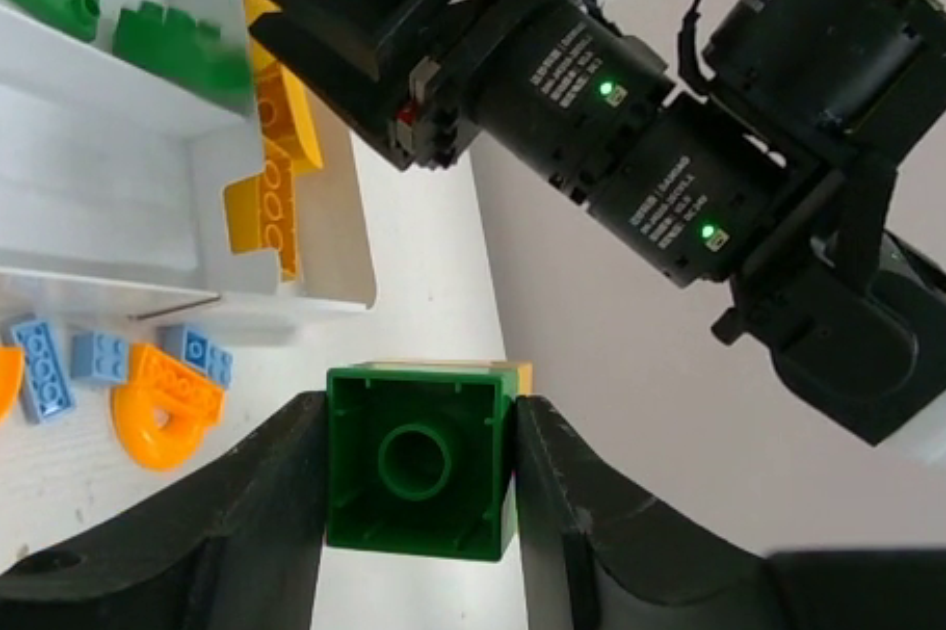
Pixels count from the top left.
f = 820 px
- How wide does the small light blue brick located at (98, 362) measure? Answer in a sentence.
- The span of the small light blue brick located at (98, 362) from edge to edge is 1.8 cm.
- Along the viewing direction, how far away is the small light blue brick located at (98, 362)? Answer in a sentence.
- The camera sees the small light blue brick located at (98, 362) at a depth of 27.1 cm.
